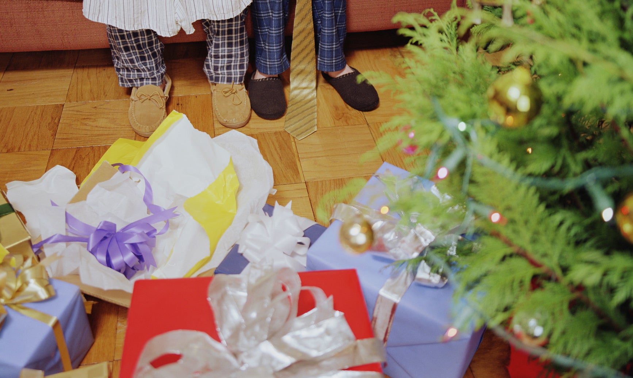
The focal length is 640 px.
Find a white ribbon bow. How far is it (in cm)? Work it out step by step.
Location: (276, 239)
Edges: (240, 235), (309, 242)
Size in the image = sqrt((309 - 240)**2 + (242 - 235)**2) = 69 px
Actual size ~ 15.0 cm
Depth = focal length * actual size / size in the image = 640 * 15.0 / 69 = 139.1 cm
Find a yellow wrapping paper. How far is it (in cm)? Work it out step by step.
Location: (199, 204)
Edges: (119, 138), (230, 223)
Size in the image = sqrt((230 - 119)**2 + (223 - 138)**2) = 140 px
Actual size ~ 31.1 cm
Depth = focal length * actual size / size in the image = 640 * 31.1 / 140 = 142.2 cm
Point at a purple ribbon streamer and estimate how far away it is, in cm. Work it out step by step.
Location: (121, 240)
Edges: (33, 249), (177, 215)
Size in the image = sqrt((177 - 33)**2 + (249 - 215)**2) = 148 px
Actual size ~ 30.9 cm
Depth = focal length * actual size / size in the image = 640 * 30.9 / 148 = 133.6 cm
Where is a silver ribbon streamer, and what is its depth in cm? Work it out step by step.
Location: (397, 248)
Edges: (386, 343), (387, 170)
Size in the image = sqrt((387 - 386)**2 + (343 - 170)**2) = 173 px
Actual size ~ 32.1 cm
Depth = focal length * actual size / size in the image = 640 * 32.1 / 173 = 118.8 cm
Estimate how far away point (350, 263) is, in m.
1.210
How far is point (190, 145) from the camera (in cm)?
141.4
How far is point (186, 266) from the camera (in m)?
1.344
